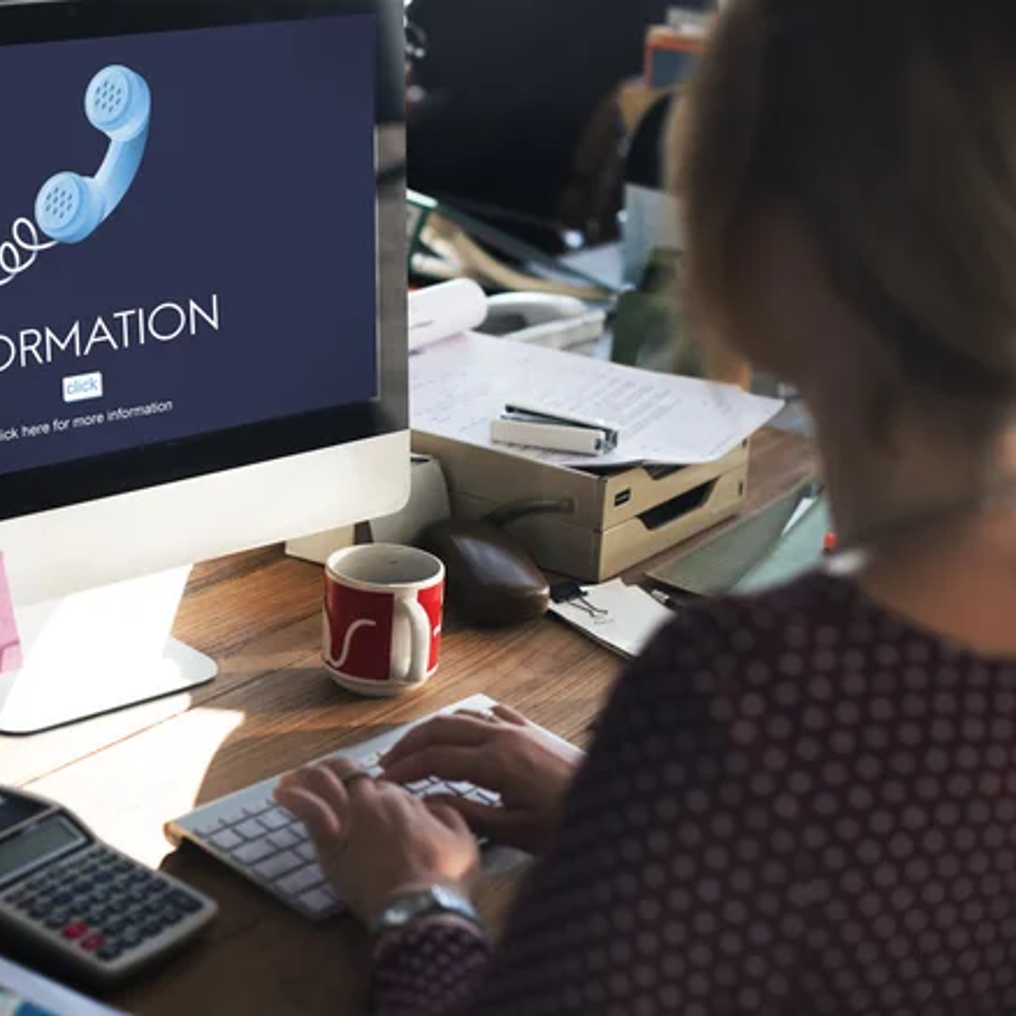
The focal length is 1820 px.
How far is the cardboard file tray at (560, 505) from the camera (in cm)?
162.1
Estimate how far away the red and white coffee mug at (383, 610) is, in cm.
138.7
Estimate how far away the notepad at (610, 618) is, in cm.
153.2
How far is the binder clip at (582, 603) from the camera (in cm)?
155.9
